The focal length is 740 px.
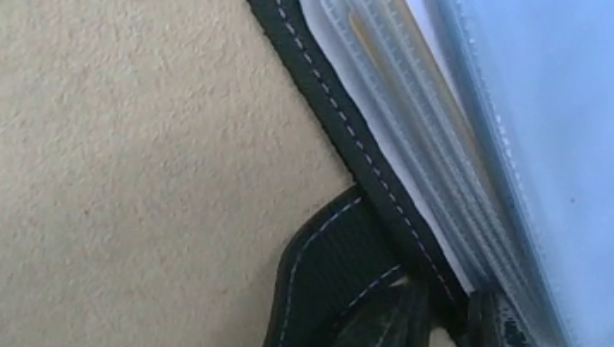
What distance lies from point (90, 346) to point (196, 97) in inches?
1.90

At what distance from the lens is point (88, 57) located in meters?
0.128

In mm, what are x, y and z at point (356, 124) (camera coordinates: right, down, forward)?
(9, -9, 131)

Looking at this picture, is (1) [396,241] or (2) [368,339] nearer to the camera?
(2) [368,339]

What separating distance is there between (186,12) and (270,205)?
0.036 meters

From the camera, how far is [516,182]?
12.0cm

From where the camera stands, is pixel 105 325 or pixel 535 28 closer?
pixel 535 28

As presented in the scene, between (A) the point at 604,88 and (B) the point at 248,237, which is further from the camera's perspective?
(B) the point at 248,237

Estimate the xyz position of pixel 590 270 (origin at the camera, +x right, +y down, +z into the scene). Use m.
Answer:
(0.051, 0.018, 0.126)

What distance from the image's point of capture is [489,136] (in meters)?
0.120

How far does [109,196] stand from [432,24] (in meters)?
0.061

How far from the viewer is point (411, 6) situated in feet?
0.385

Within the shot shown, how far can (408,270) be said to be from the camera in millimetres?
144

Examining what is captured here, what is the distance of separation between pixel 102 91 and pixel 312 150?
0.035m

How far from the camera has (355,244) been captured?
14.2cm

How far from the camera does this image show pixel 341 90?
0.427 ft

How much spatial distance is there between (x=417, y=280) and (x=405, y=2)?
0.176 ft

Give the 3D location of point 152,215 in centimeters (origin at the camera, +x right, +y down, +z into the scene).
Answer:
(-2.6, 0.7, 13.7)

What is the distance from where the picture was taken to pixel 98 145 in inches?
5.21

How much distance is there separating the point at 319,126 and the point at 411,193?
21 millimetres

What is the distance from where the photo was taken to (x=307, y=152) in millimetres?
138
